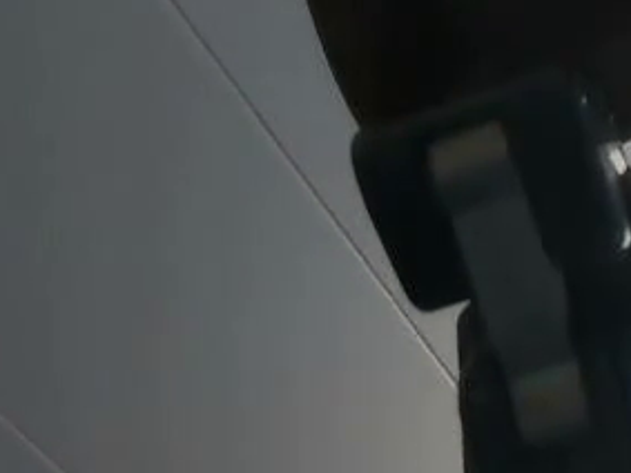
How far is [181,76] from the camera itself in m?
1.443

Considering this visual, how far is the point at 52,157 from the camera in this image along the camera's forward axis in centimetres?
145.3

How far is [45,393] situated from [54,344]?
0.218 feet

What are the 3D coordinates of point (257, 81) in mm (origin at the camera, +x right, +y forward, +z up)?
(-61, 1459, 164)

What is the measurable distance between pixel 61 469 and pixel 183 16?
57.8 cm

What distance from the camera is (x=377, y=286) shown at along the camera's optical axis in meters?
1.626

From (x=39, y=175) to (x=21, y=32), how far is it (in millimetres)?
155

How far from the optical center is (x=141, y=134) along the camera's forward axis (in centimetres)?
146.3

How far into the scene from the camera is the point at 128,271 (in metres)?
1.534

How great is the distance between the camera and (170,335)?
5.204 ft

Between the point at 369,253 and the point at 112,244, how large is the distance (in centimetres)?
29.6

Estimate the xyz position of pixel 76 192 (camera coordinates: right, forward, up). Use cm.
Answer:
(-25.5, 147.7, 4.6)

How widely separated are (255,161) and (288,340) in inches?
9.33

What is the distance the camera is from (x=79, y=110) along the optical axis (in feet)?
4.714

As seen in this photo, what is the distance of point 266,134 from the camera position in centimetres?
149.1

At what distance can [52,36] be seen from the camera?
139.6 centimetres

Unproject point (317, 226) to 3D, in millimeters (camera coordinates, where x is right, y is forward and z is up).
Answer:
(3, 1554, 12)

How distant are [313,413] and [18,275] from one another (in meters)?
0.402
